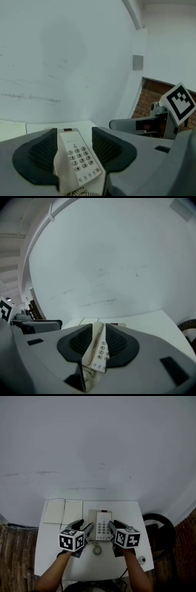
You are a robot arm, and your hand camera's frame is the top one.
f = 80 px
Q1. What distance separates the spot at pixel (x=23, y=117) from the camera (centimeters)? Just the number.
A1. 24.5

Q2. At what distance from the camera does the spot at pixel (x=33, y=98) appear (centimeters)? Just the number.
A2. 26.4

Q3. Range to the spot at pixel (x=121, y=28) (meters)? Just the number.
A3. 0.655

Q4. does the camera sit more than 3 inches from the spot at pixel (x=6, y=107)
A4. Yes.

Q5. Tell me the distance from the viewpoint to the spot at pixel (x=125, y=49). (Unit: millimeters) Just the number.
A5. 805

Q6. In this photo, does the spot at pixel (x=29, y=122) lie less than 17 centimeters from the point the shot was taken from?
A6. No.

